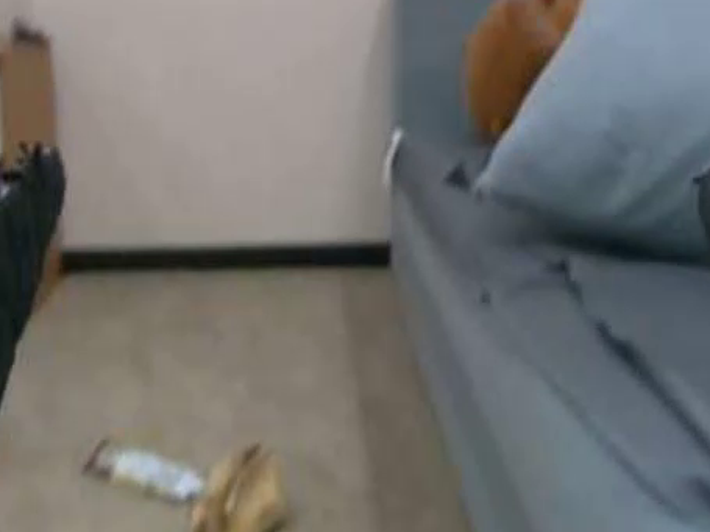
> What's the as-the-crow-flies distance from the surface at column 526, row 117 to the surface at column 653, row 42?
0.15 meters.
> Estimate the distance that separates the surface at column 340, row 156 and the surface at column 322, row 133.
0.06 meters.
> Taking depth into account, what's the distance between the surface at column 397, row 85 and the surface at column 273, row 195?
0.38 meters.
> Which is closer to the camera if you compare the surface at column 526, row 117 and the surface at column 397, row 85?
The surface at column 526, row 117.
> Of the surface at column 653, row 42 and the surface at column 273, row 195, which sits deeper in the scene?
The surface at column 273, row 195.
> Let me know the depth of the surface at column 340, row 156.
1.88 meters.
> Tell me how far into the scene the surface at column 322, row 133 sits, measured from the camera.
1.87 meters.
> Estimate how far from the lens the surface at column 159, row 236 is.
1.88 meters.
